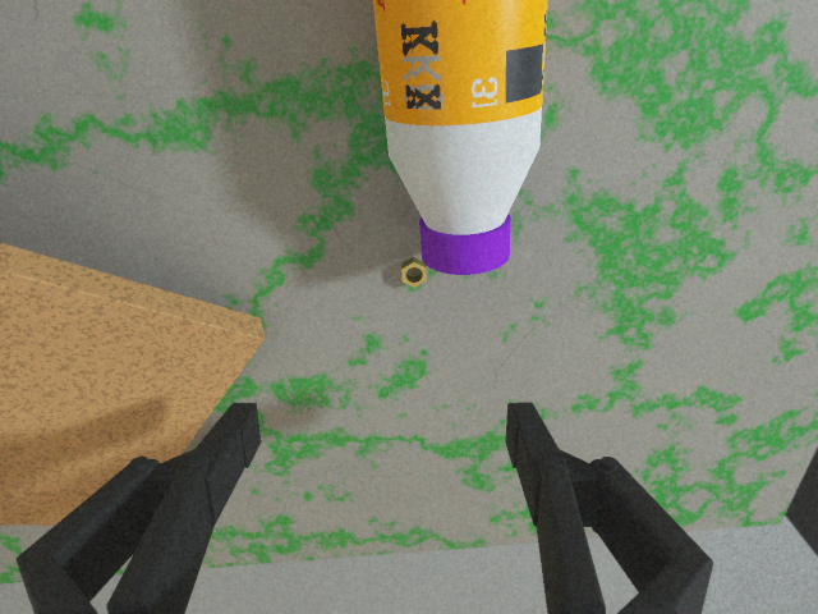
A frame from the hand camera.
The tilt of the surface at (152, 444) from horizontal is 22°.
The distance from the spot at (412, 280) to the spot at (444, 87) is 8.6cm.
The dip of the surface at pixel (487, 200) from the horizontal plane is 27°.
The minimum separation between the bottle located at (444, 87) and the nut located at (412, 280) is 1.4cm.
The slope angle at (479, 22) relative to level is 6°.
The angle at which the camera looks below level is 59°.
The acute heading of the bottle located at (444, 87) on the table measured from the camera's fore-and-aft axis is 1°.
